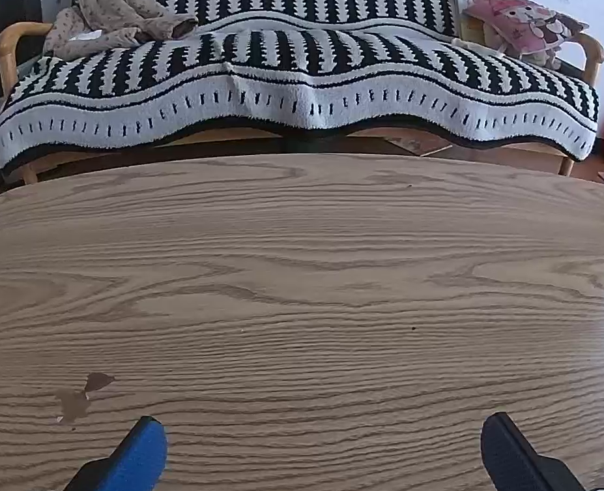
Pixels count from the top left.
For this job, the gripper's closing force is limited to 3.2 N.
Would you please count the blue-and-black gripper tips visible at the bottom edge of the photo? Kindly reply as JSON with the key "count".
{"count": 2}
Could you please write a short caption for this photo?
A bare wood-grain tabletop stands in front of a seat draped with a black-and-white patterned cover.
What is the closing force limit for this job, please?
3.2 N
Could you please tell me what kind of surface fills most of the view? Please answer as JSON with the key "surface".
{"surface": "wood-grain tabletop"}
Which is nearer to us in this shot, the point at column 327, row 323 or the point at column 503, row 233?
That would be the point at column 327, row 323.
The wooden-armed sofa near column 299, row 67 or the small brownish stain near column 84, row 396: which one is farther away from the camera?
The wooden-armed sofa, I'd say.
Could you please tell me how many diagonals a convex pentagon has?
Five diagonals
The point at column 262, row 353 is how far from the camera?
0.229 meters from the camera.
